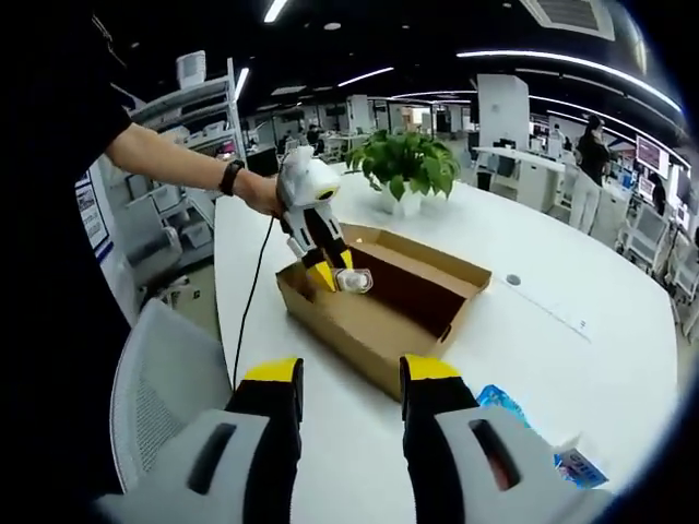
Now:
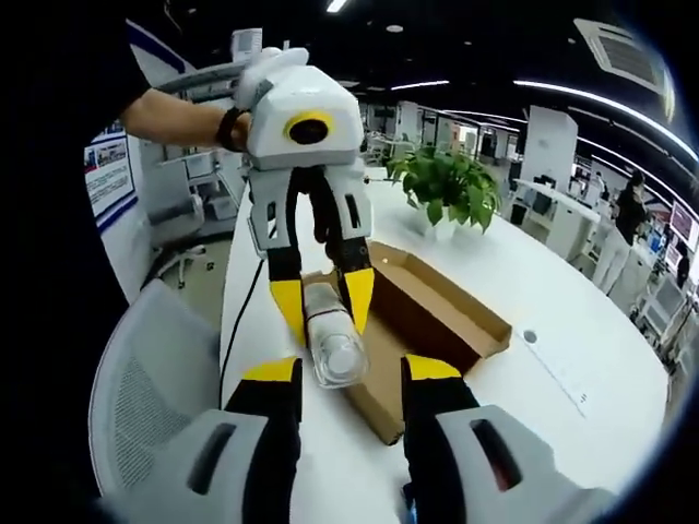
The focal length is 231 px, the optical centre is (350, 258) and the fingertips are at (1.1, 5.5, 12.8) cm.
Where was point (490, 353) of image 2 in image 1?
[474, 294]
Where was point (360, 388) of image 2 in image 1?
[363, 350]
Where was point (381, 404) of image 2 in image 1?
[386, 359]
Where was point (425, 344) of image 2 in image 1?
[414, 304]
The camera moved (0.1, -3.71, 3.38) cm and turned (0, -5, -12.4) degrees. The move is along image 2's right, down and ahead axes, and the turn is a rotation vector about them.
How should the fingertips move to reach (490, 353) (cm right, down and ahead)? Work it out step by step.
Same point in image 1: (474, 294)
Lens distortion: too large to triangulate
Depth by eye ≈ 27.1 cm
Right of the camera ≈ 20.5 cm
Down from the camera ≈ 13.9 cm
Offset = (right, down, depth) − fingertips = (20.5, 13.9, 27.1) − (1.1, 5.5, 12.8) = (19.4, 8.4, 14.3) cm
Would closing now pinch that exact spot? no
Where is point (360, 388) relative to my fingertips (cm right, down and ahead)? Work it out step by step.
Same point in image 1: (363, 350)
Lens distortion: too large to triangulate
Depth by eye ≈ 24.8 cm
Right of the camera ≈ 1.2 cm
Down from the camera ≈ 15.8 cm
Offset = (right, down, depth) − fingertips = (1.2, 15.8, 24.8) − (1.1, 5.5, 12.8) = (0.1, 10.3, 12.0) cm
Would closing now pinch that exact spot? no
